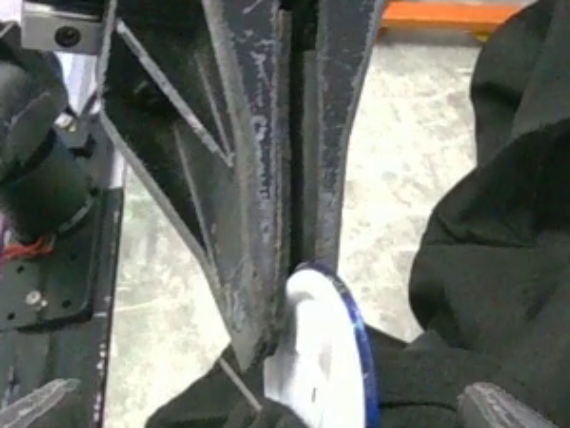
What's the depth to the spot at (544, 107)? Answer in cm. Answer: Approximately 48.5 centimetres
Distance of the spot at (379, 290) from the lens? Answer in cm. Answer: Approximately 48.2 centimetres
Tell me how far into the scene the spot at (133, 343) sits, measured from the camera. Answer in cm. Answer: Approximately 50.8 centimetres
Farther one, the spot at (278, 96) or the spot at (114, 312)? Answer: The spot at (114, 312)
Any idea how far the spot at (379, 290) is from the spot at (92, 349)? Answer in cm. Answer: Approximately 18.2 centimetres
